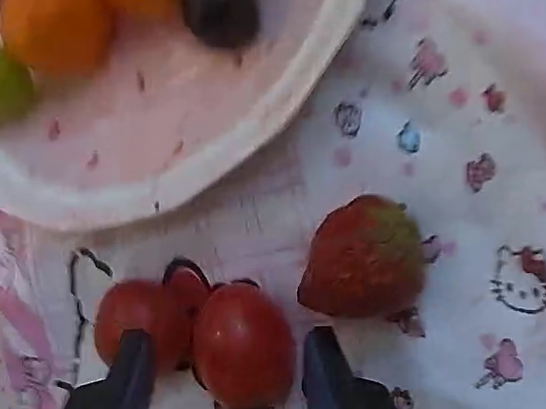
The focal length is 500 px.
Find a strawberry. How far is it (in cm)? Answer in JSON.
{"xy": [363, 255], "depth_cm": 11.2}
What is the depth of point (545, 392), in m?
0.098
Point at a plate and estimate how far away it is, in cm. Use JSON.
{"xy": [150, 129], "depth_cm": 17.1}
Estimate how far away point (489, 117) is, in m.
0.114
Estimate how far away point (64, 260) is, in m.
0.182
